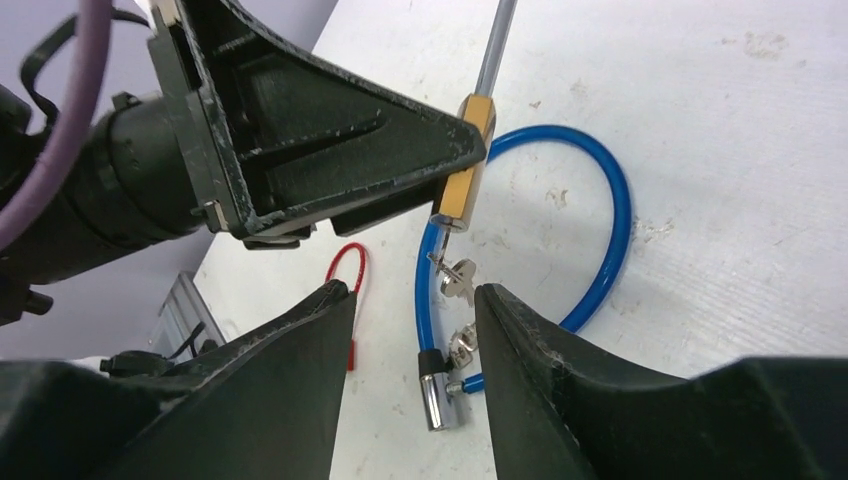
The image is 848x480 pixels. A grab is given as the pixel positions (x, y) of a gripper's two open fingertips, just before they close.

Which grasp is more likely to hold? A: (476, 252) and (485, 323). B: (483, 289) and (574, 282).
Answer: A

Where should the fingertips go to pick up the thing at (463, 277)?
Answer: [[475, 242], [485, 334]]

